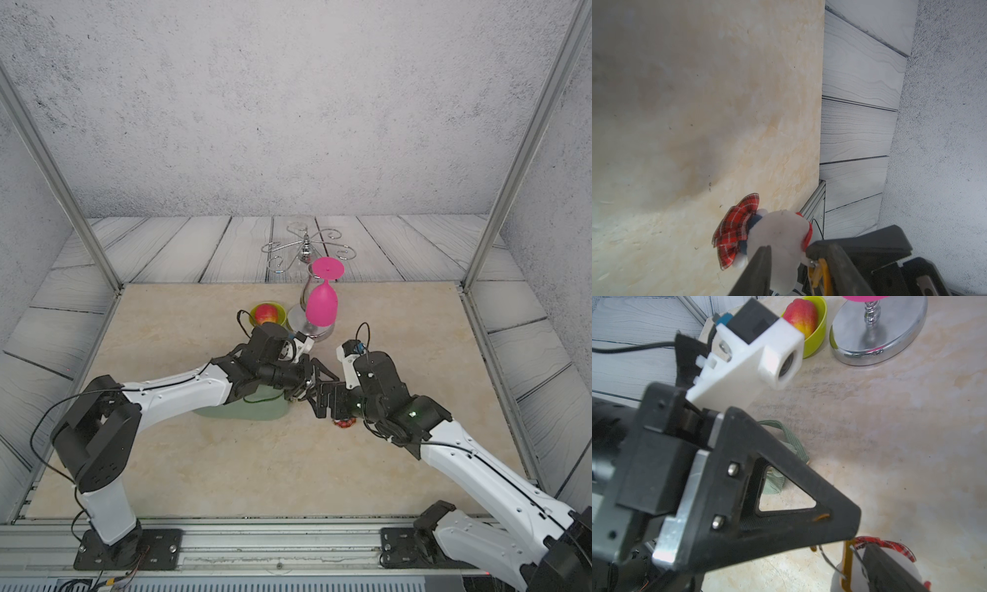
What's the distance to the red-and-yellow fruit seen at column 799, row 316 from the camera position?
Answer:
303 mm
How far back from the lens is the surface at column 973, row 360?
Answer:
224 mm
Where along the depth axis is the surface at column 821, row 485, counting from the camera?
Answer:
77 mm
what is distance of the surface at column 913, row 343 to the camera
Answer:
264 mm
